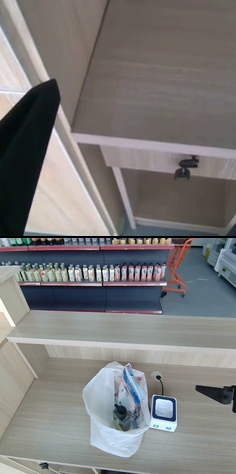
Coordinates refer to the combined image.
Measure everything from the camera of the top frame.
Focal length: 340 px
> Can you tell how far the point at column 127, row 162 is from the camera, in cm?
55.6 centimeters, roughly.
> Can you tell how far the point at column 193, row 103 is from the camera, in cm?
47.4 centimeters, roughly.
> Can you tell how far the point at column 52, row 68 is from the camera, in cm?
37.9 centimeters, roughly.
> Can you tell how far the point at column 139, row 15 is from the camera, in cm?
57.2 centimeters, roughly.
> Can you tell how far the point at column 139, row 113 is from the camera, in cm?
47.5 centimeters, roughly.
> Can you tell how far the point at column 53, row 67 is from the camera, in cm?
38.6 centimeters, roughly.
